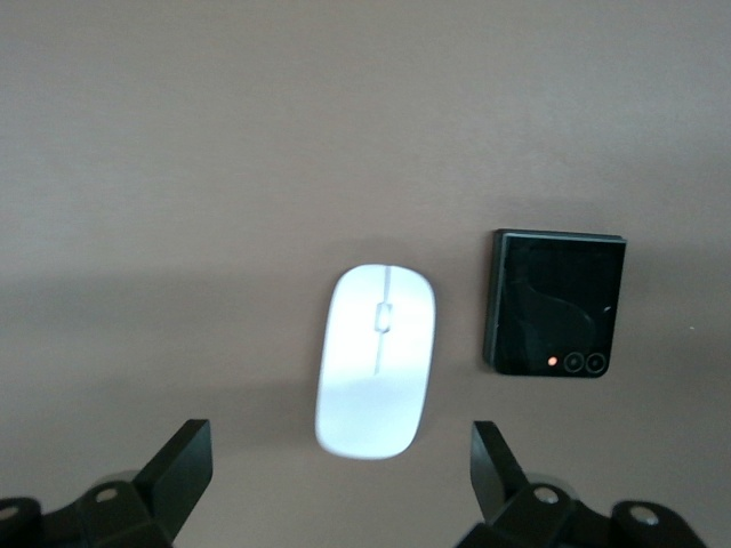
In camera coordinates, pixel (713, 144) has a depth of 257 millimeters.
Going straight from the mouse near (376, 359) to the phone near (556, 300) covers 107 millimeters.
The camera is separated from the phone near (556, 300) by 247 millimeters.
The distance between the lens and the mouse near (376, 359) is 234 millimeters.
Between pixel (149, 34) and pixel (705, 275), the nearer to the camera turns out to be pixel (149, 34).
